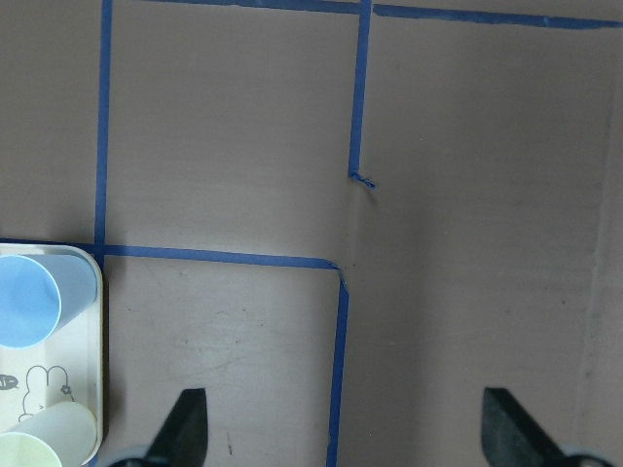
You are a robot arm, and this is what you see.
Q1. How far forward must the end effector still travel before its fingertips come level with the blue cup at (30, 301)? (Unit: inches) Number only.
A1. 10.2

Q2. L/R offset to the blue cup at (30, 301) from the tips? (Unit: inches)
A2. left by 10.9

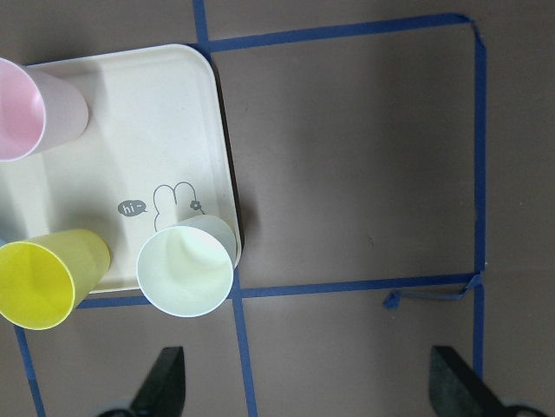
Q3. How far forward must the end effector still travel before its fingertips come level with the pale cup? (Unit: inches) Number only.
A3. 8.6

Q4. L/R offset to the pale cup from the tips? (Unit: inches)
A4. left by 3.9

